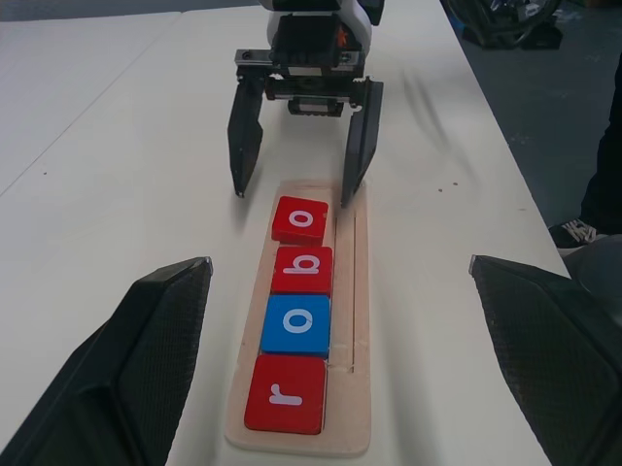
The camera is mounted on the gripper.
hey which is further back, the blue block or the pale wooden tray
blue block
How wide is the blue block from the gripper's point of view, in centimetres? Digits only.
3.1
